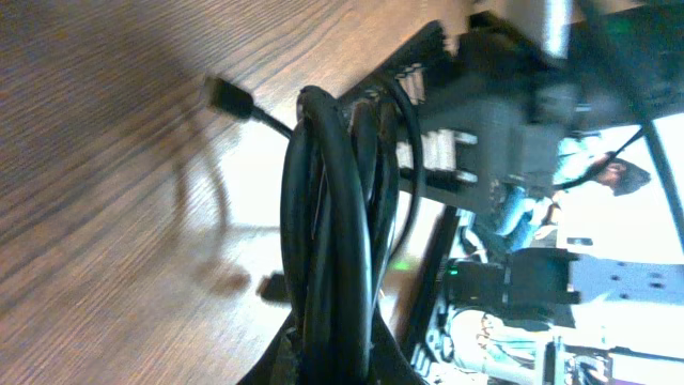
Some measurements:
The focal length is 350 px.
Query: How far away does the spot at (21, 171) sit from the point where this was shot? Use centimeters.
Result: ~14.8 cm.
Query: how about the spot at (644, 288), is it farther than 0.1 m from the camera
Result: Yes.
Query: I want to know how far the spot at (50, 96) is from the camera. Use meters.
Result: ~0.157 m.
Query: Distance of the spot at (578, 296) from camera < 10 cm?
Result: No.
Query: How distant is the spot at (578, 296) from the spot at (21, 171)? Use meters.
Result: ~0.444 m.
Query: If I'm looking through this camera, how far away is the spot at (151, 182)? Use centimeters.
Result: ~19.0 cm.
